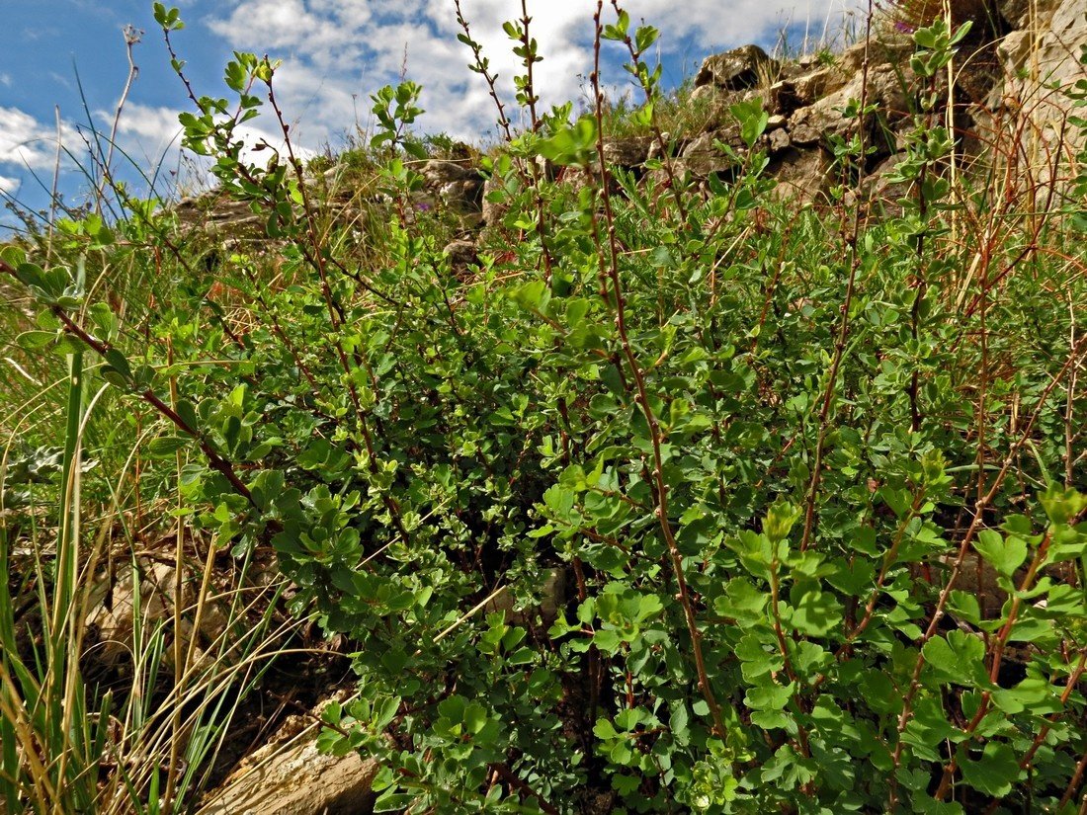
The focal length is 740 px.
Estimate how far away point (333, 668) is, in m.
1.145
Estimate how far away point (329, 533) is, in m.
0.763
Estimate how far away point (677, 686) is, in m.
0.807
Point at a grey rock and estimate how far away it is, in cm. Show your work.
Pixel: (838, 100)
Edge pixels: (790, 133), (900, 85)
Size in pixels = √((900 - 790)² + (133 - 85)²) = 120 px
Real size ≈ 50.0 cm
Depth = focal length · real size / size in pixels = 740 · 50.0 / 120 = 308.3 cm
